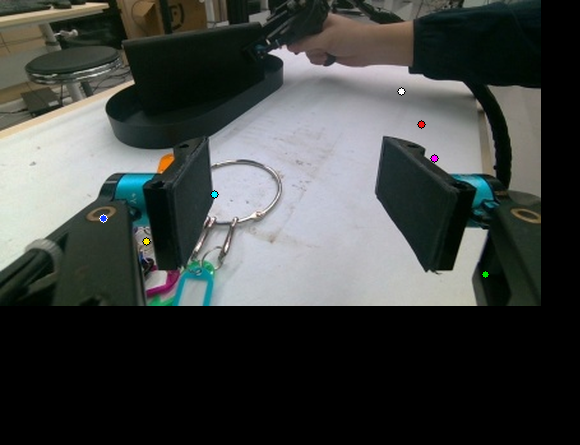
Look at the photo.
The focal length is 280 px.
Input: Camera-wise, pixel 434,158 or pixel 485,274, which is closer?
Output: pixel 485,274
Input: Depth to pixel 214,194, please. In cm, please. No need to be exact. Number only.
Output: 25
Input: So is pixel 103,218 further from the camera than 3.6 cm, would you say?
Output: Yes.
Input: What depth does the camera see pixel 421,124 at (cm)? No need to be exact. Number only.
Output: 34
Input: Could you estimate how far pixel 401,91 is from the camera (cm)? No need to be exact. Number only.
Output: 43
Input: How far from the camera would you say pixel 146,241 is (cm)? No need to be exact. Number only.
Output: 20
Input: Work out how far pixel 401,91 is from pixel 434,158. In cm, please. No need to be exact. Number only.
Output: 18
